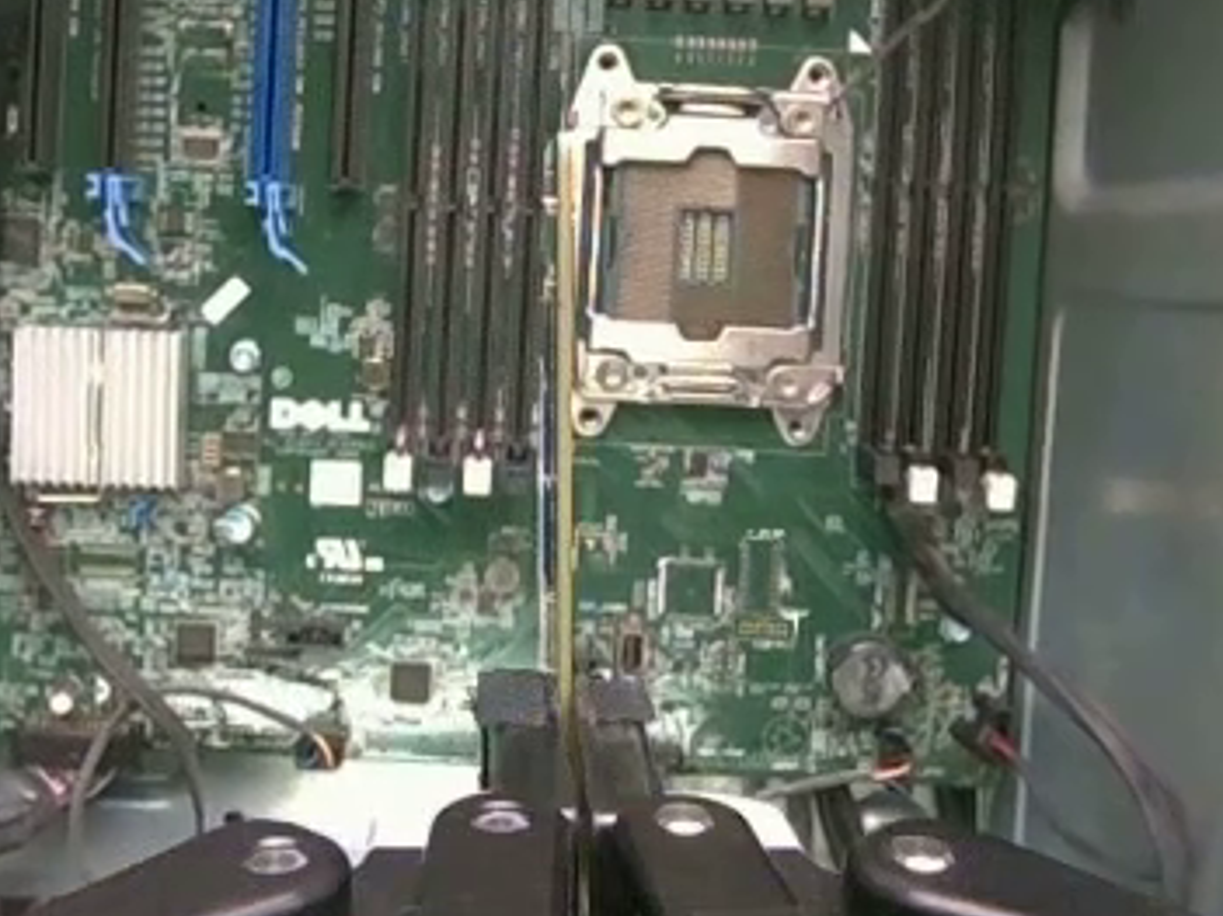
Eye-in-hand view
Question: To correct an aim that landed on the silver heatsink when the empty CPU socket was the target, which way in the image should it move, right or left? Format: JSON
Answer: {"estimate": "right"}

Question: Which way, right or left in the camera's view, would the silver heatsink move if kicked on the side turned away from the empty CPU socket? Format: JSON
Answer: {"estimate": "right"}

